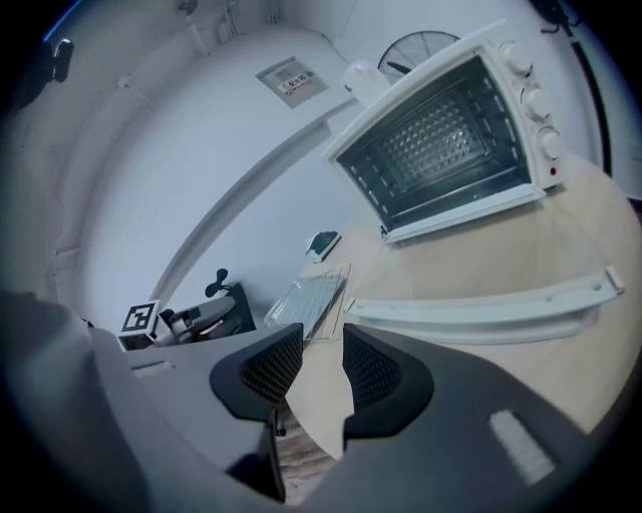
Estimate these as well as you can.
the surface at column 207, row 260 depth estimate = 1.20 metres
the surface at column 191, row 295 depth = 1.23 metres
the surface at column 189, row 175 distance from viewpoint = 0.90 metres
